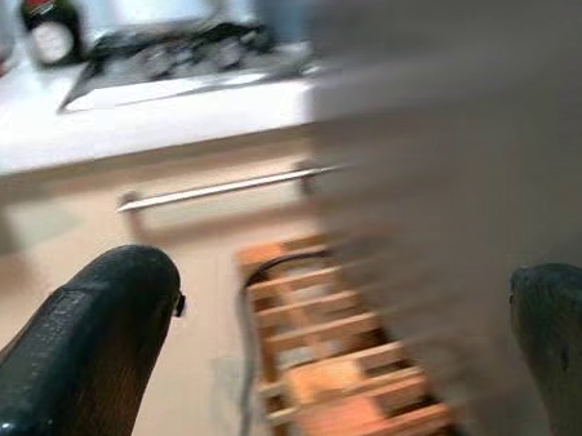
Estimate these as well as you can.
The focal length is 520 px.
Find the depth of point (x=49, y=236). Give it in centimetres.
Roughly 52.1 cm from the viewpoint.

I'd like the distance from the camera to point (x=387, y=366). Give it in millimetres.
It's about 425 mm away.

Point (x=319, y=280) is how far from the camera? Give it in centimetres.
I'd say 53.3 cm.

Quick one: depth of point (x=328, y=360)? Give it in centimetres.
Maybe 41.3 cm.

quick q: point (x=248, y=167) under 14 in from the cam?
Nope

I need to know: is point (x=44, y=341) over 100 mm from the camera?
Nope

